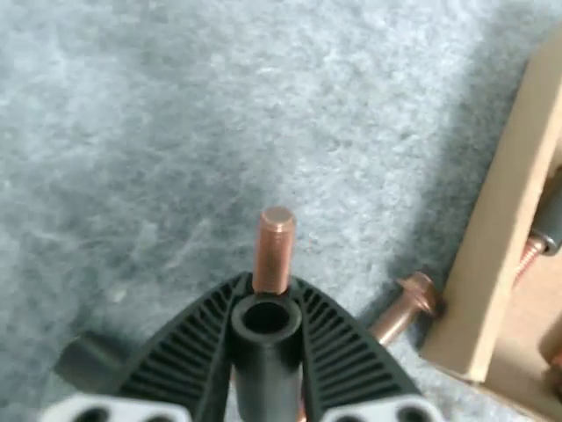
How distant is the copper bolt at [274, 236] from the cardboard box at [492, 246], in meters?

0.086 meters.

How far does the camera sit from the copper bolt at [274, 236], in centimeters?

9.6 centimeters.

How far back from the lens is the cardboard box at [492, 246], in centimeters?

13.9 centimeters.

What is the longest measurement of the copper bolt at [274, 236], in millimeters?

24 millimeters.

